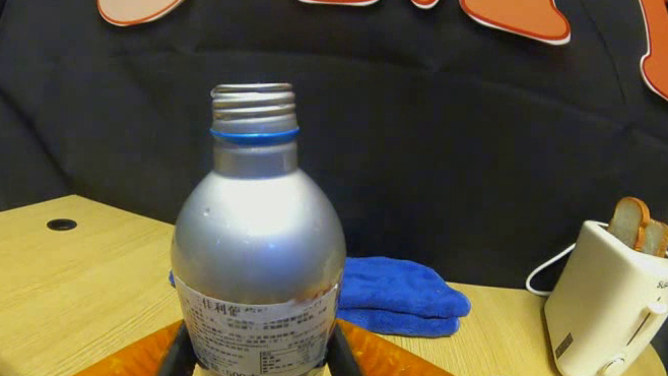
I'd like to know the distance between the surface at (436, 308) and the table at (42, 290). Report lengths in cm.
about 39.3 cm
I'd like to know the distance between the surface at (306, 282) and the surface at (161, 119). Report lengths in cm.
about 41.1 cm
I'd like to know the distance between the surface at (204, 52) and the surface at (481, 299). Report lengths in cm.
about 50.6 cm
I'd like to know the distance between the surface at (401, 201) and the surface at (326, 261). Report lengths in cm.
about 30.9 cm
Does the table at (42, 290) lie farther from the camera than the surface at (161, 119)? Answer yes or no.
no
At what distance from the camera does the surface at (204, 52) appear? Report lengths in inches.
about 13.9 in
